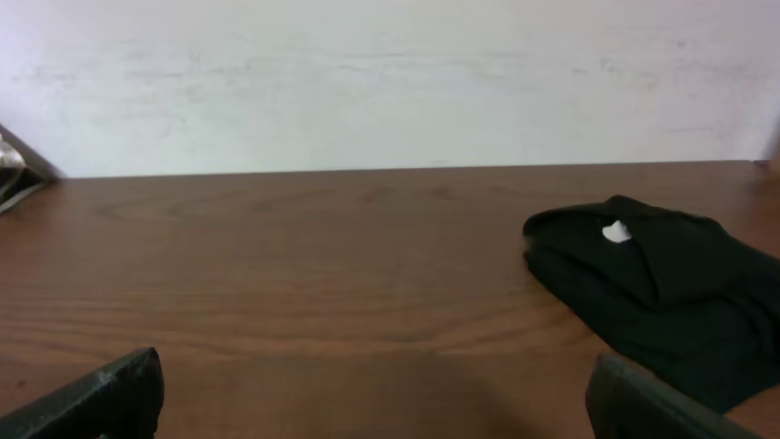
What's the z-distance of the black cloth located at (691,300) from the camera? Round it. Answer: Somewhere near 29 centimetres.
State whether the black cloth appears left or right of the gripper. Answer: Right, that's it.
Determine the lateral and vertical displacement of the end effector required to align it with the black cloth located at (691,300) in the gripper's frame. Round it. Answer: It's 21 centimetres to the right and 9 centimetres down.
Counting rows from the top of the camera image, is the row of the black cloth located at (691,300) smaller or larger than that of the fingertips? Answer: The row number is smaller for the black cloth located at (691,300).
